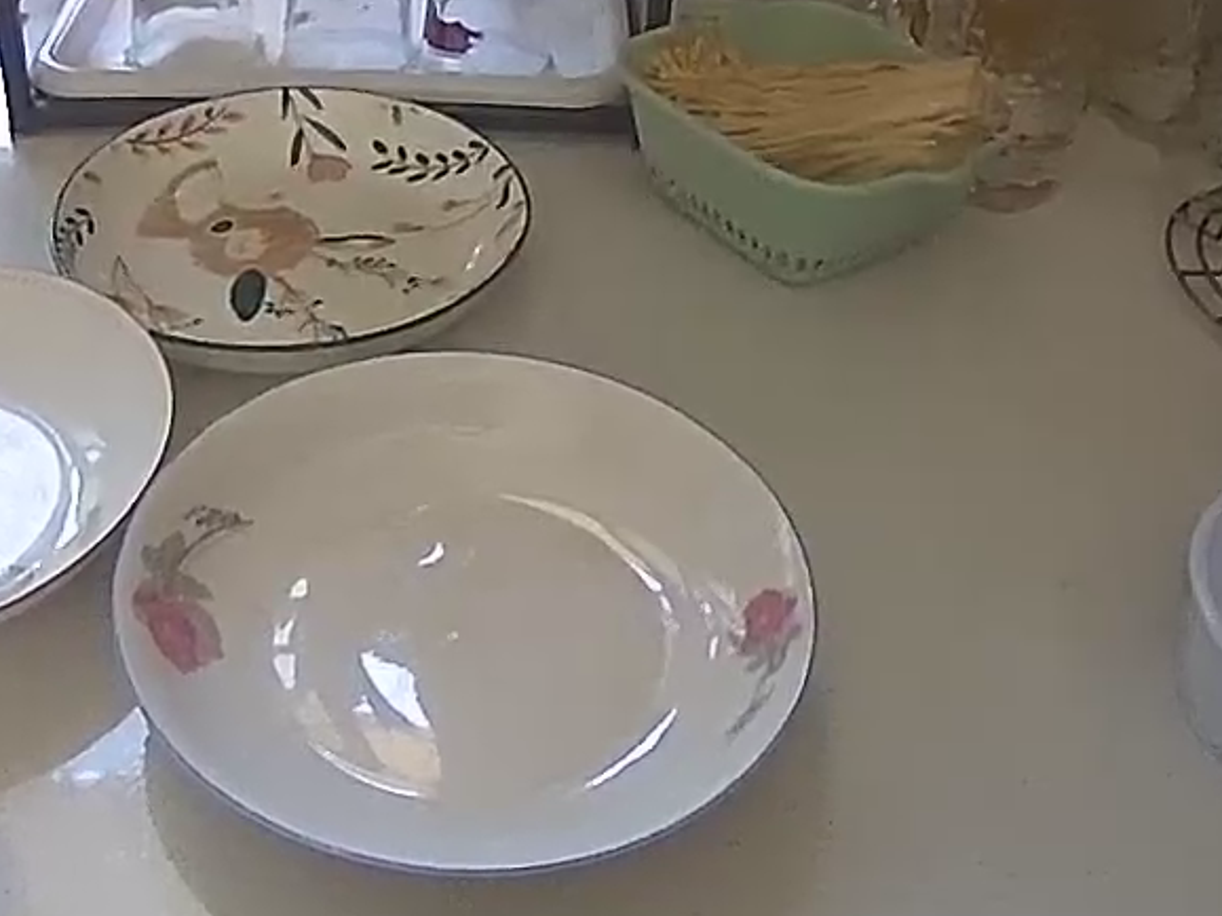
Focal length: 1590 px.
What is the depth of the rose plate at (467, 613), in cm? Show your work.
Actual size ~ 20.3 cm
Edges: (110, 614), (817, 614)
Size in the image = 817 - 110 = 707 px
Depth = focal length * actual size / size in the image = 1590 * 20.3 / 707 = 45.7 cm
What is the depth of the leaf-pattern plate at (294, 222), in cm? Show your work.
Actual size ~ 18.6 cm
Edges: (51, 222), (528, 222)
Size in the image = 528 - 51 = 477 px
Depth = focal length * actual size / size in the image = 1590 * 18.6 / 477 = 62.0 cm
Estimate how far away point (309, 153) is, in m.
0.649
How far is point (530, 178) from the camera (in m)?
0.664
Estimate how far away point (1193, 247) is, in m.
0.677
